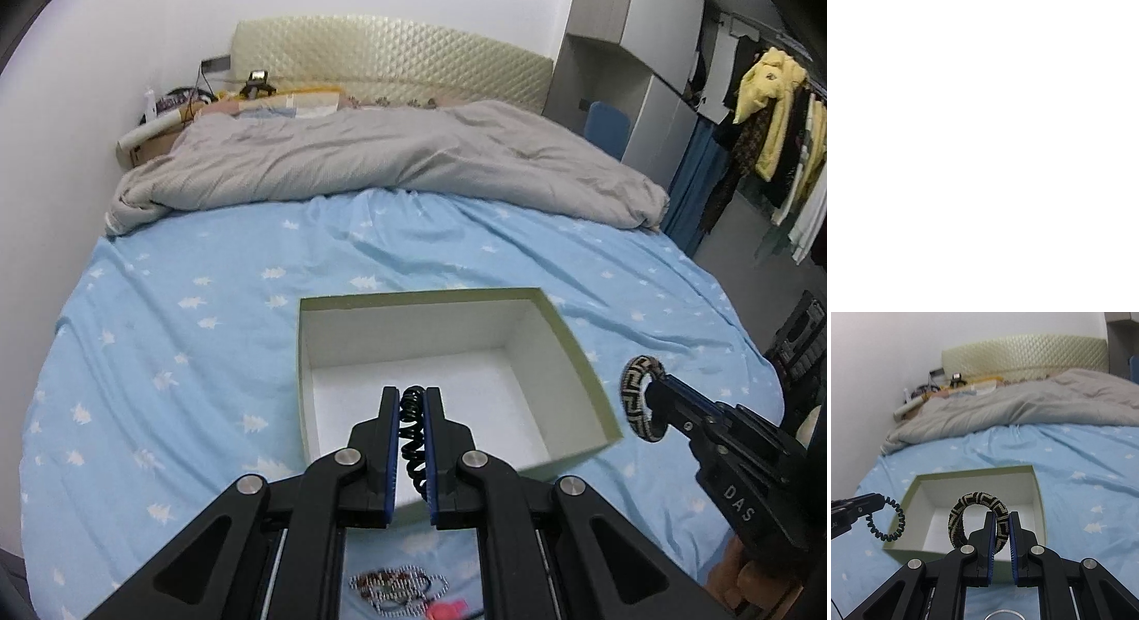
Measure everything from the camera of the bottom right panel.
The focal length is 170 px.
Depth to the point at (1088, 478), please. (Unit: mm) 354 millimetres.
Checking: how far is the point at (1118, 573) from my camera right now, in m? 0.173 metres.
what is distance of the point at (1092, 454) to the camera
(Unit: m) 0.423 metres.
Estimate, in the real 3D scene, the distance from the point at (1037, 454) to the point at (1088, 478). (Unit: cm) 17.2 centimetres.
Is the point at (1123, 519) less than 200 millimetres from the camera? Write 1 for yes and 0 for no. 0
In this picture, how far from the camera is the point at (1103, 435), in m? 0.500 metres.
